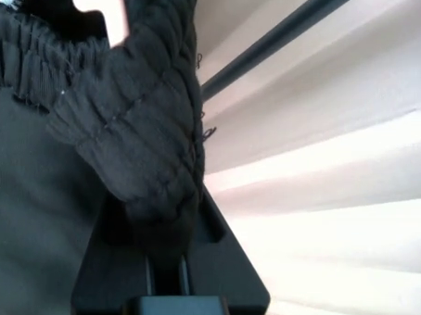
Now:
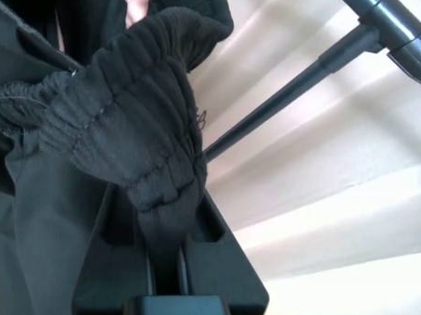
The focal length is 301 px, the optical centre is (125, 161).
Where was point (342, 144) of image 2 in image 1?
[410, 55]
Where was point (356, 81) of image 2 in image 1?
out of view
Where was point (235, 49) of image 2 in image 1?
out of view
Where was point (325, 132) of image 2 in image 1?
[390, 37]
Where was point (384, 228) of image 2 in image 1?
out of view
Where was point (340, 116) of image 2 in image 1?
[420, 12]
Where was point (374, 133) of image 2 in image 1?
out of view
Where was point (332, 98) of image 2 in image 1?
out of view
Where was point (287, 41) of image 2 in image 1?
out of view
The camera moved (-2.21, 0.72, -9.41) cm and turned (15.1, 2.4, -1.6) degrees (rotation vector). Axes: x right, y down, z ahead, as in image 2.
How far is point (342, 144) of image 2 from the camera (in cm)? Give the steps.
Match in image 1: (410, 55)
Lens distortion: too large to triangulate
Depth ≈ 51.2 cm
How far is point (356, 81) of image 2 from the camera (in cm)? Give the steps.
Match in image 1: out of view, so can't triangulate
Depth ≈ 44.7 cm
